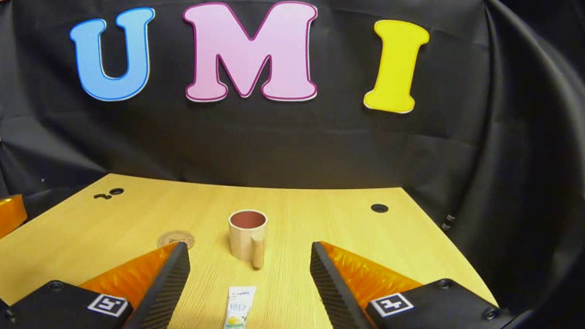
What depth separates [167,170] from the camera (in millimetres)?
765

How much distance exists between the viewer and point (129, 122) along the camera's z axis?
0.636 m

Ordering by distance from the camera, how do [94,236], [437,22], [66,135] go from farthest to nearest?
1. [66,135]
2. [437,22]
3. [94,236]

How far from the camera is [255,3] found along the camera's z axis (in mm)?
497

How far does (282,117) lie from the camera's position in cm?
66.0

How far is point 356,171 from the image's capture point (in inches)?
29.84

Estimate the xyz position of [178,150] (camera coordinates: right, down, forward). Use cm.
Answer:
(-35.2, -4.4, 70.8)

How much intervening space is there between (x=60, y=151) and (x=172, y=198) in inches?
21.28

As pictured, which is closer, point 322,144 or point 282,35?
point 282,35

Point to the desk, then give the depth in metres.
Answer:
(332, 220), 0.627 metres

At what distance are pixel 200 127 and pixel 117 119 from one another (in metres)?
0.294

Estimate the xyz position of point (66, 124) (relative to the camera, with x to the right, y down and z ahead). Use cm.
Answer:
(-80.2, -13.7, 59.9)

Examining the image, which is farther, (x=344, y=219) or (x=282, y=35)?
(x=344, y=219)

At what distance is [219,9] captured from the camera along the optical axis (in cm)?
49.2

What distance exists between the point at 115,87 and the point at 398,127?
856 mm

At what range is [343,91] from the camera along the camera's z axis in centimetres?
63.7

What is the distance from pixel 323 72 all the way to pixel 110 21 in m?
0.645

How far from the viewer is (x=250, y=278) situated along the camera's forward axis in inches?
16.69
